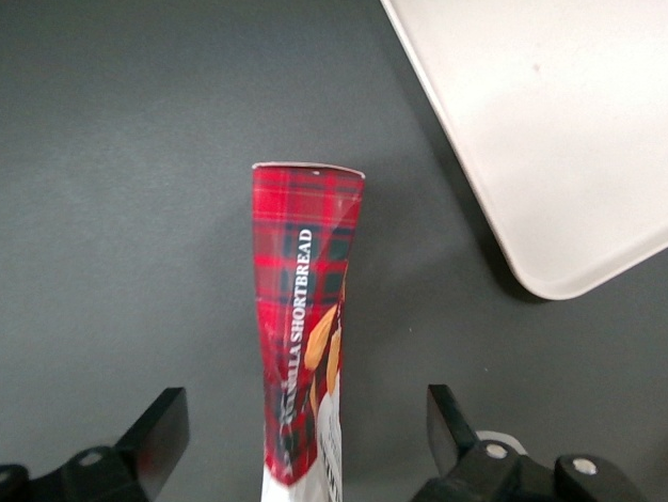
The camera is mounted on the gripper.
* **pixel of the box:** column 308, row 316
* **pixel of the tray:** column 545, row 134
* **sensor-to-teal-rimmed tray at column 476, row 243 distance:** No teal-rimmed tray in view
